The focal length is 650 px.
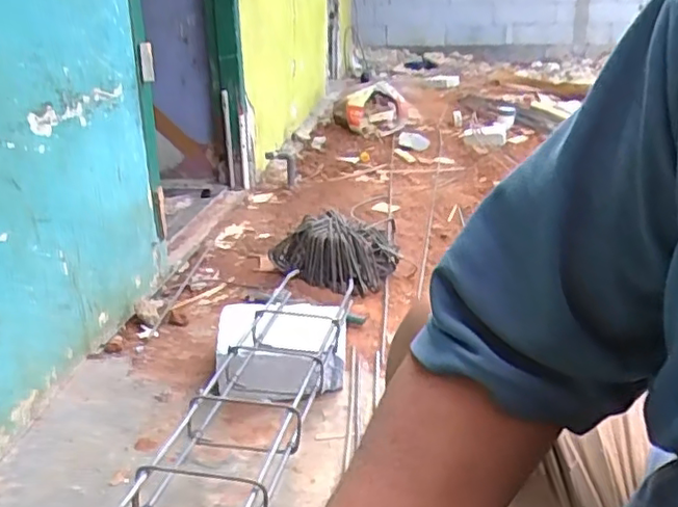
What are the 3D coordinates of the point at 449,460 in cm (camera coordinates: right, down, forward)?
(6.1, 11.5, 36.0)

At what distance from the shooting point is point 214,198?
2233 millimetres

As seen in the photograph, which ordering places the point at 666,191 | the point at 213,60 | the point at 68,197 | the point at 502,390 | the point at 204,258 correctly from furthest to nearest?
the point at 213,60
the point at 204,258
the point at 68,197
the point at 502,390
the point at 666,191

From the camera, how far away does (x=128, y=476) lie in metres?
0.962

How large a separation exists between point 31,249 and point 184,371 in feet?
1.167

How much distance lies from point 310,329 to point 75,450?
0.418 metres

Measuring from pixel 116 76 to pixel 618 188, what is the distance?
1.297m

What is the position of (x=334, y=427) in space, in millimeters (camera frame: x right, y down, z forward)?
(-8, 290, 1082)

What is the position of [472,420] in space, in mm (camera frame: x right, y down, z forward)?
(75, 93, 364)

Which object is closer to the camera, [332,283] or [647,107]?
[647,107]

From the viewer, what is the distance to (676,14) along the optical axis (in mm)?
279

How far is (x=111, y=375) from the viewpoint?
1.207 meters

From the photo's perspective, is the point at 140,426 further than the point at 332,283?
No

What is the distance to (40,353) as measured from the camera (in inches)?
43.31

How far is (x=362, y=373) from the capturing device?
1.250m

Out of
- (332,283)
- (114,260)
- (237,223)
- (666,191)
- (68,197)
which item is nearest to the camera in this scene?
(666,191)

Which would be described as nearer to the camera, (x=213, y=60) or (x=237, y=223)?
(x=237, y=223)

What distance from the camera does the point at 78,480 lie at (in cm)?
95.6

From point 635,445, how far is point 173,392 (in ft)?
2.871

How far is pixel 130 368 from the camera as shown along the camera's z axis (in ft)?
4.040

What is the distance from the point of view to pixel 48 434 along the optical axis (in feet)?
3.434

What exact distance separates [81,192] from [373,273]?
2.310 feet

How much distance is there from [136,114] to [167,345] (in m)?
0.541
